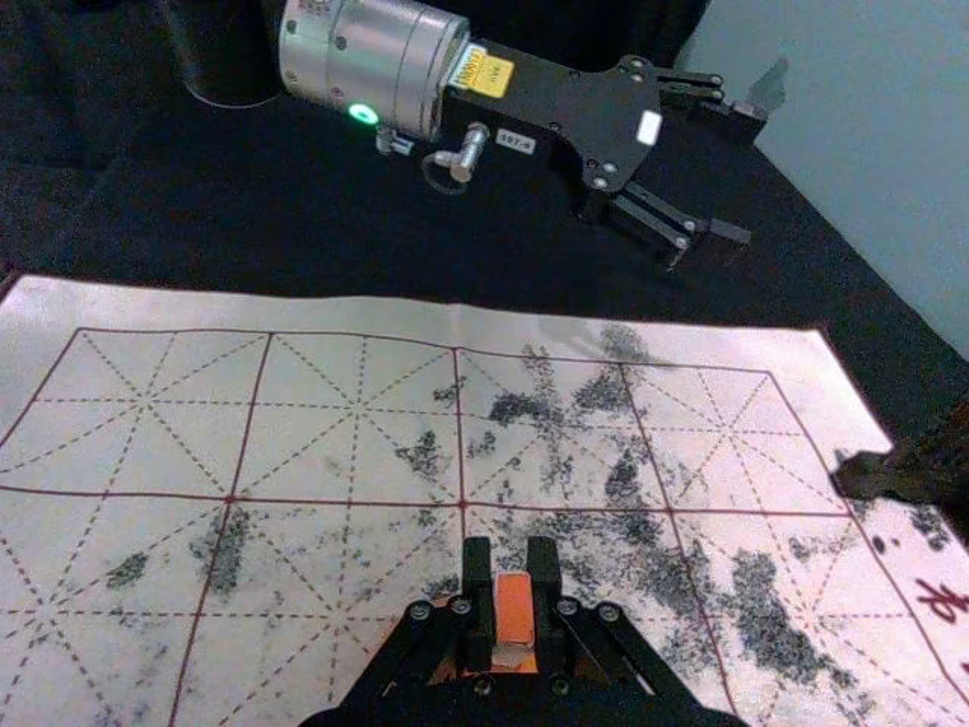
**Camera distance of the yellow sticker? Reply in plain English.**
Looking through the camera, the yellow sticker is about 10.5 inches away.

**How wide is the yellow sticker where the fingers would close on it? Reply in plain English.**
Edge to edge, the yellow sticker spans 0.9 inches.

